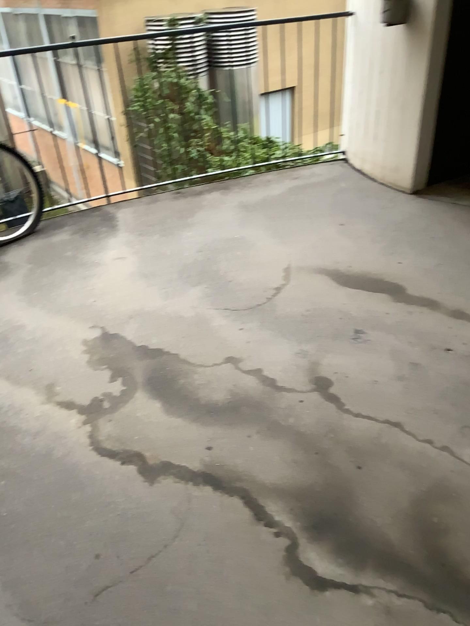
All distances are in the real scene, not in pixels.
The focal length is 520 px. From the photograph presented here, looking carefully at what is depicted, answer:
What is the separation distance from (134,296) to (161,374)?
2.12ft

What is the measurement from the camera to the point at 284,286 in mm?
2604

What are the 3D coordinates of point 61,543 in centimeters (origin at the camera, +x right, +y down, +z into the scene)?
(-49, 67, 148)

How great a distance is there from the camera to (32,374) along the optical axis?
83.7 inches

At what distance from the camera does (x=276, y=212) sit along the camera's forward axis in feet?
11.1

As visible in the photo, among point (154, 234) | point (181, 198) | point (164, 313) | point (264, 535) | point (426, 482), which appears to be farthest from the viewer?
point (181, 198)

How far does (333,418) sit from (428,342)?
62 cm

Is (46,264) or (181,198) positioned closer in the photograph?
(46,264)

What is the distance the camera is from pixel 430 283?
8.40 ft

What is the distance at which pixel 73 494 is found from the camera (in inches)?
63.7

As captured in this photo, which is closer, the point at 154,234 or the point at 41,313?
the point at 41,313

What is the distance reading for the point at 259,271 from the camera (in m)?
2.74

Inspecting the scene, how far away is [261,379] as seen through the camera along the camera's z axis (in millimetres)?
2027

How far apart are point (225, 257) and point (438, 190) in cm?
163

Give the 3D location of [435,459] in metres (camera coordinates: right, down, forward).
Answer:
(0.64, 0.49, 1.65)

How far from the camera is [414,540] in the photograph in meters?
1.42

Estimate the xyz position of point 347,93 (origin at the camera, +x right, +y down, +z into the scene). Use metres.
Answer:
(0.88, -1.65, 4.02)

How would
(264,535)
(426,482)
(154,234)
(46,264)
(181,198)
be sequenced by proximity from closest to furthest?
(264,535) < (426,482) < (46,264) < (154,234) < (181,198)

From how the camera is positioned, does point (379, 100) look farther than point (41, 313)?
Yes

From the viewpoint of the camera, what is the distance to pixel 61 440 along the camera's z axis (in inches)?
71.0

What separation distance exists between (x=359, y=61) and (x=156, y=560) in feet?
11.6

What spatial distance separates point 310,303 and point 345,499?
42.6 inches

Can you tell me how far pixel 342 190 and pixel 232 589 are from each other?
2851mm
